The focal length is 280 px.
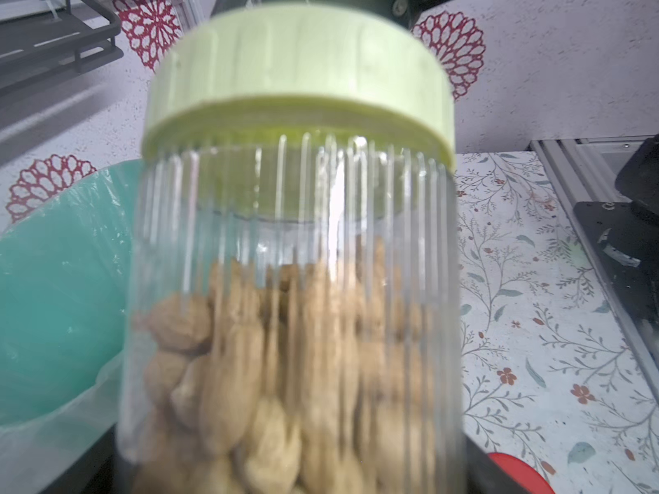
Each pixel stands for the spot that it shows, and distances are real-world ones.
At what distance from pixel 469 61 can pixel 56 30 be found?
689 mm

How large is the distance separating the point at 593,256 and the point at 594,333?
0.13m

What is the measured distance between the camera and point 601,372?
345 mm

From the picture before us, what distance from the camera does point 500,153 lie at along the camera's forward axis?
2.107 ft

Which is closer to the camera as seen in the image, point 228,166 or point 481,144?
point 228,166

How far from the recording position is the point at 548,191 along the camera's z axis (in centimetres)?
54.9

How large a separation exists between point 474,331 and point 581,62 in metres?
0.52

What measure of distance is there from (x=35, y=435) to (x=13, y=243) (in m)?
0.17

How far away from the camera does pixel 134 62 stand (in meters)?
0.50

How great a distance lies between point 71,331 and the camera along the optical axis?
212 mm

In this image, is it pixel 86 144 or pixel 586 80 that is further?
pixel 586 80

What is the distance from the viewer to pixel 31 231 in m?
0.20

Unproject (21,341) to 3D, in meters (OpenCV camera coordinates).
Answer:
(-0.232, 0.068, 0.176)

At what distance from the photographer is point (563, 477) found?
0.940 ft

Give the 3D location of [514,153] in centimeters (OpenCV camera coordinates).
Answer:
(37.6, -18.3, 63.7)

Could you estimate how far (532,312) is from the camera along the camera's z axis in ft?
1.30

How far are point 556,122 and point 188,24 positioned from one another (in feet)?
2.73

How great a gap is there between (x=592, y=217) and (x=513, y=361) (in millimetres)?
290

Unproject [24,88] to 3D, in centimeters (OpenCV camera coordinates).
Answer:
(-36.3, -17.9, 27.7)

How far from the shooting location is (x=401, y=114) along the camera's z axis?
54 mm

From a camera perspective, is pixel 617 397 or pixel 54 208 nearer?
pixel 54 208

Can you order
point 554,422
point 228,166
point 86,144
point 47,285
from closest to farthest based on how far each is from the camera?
1. point 228,166
2. point 47,285
3. point 554,422
4. point 86,144

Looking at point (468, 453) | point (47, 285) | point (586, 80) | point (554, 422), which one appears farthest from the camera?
point (586, 80)
